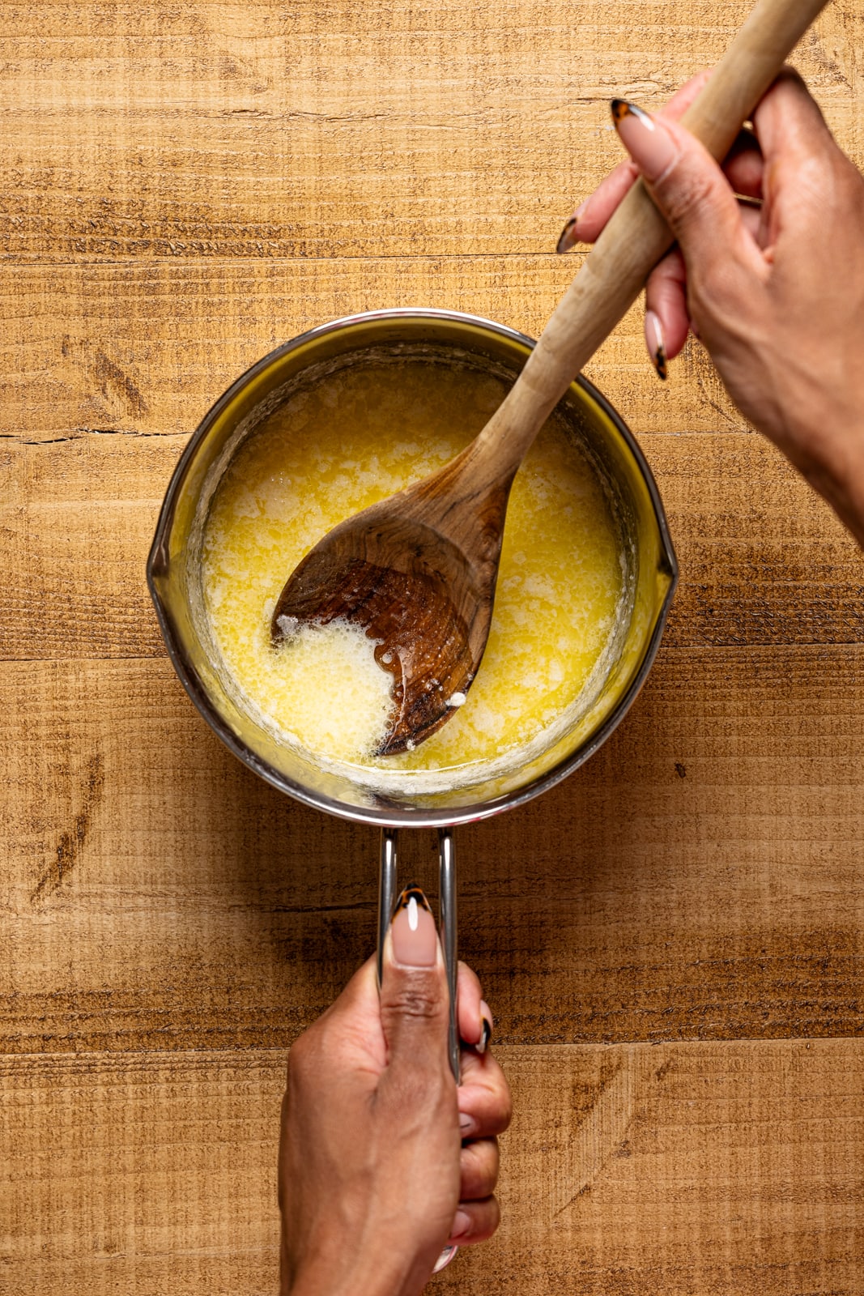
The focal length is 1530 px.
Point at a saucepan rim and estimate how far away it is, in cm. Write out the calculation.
Location: (391, 809)
Endpoints: (271, 354), (496, 813)
Size in the image = sqrt((496 - 271)**2 + (813 - 354)**2) = 511 px
Actual size ~ 15.4 cm
Distance = focal length * actual size / size in the image = 1530 * 15.4 / 511 = 46.1 cm
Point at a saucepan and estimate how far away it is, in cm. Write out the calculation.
Location: (298, 766)
Endpoints: (355, 315), (453, 1072)
Size in the image = sqrt((453 - 355)**2 + (1072 - 315)**2) = 763 px
Actual size ~ 23.7 cm
Distance = focal length * actual size / size in the image = 1530 * 23.7 / 763 = 47.5 cm
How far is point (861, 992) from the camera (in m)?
0.539
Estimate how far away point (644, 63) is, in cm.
52.5
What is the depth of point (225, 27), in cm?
52.5
